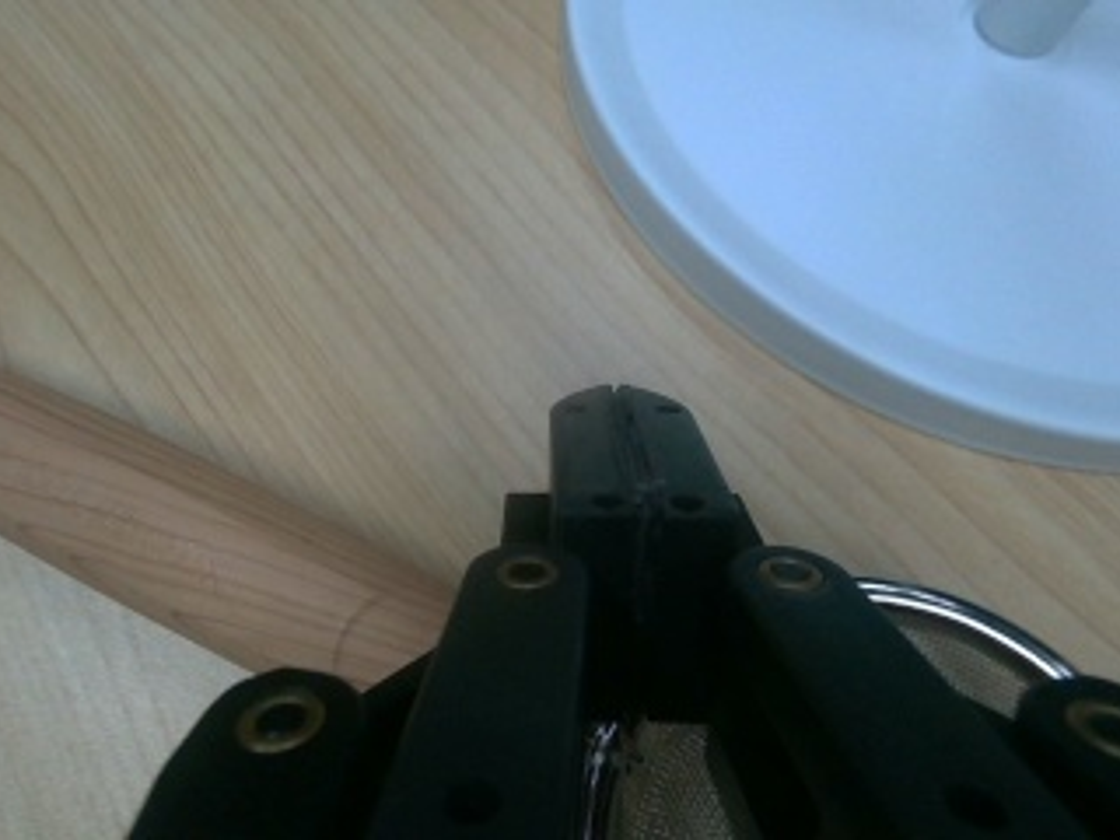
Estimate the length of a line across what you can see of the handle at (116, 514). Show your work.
Actual size: about 2.2 cm
Opposite edges: (85, 578), (154, 440)
Apparent size = sqrt((154 - 85)^2 + (578 - 440)^2) = 154 px
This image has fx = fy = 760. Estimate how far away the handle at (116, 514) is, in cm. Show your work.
Distance from the camera = focal length * actual size / apparent size = 760 * 2.2 / 154 = 10.9 cm
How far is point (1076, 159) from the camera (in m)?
0.159
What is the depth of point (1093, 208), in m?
0.154
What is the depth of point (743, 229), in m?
0.145
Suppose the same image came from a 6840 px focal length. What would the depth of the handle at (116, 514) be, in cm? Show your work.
Distance from the camera = focal length * actual size / apparent size = 6840 * 2.2 / 154 = 97.7 cm
